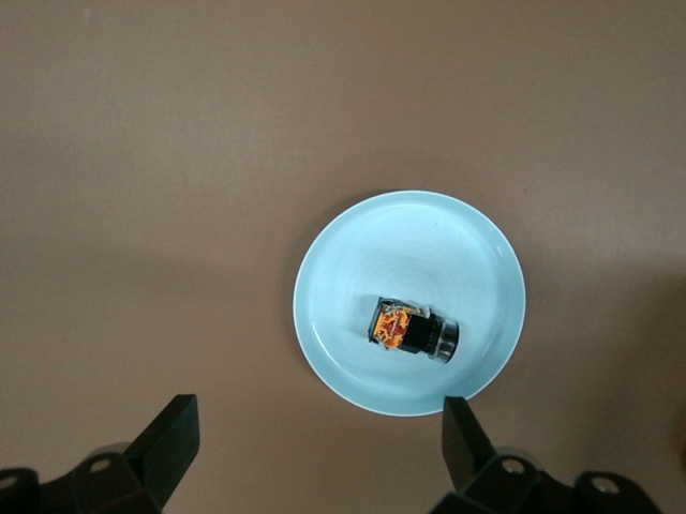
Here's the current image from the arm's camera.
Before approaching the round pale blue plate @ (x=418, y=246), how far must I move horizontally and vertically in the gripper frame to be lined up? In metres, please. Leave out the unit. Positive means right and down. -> [0.069, -0.059]
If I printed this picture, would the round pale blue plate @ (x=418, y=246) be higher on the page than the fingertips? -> yes
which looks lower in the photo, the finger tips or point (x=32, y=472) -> point (x=32, y=472)
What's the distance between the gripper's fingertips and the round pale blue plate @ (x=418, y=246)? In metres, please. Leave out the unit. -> 0.203
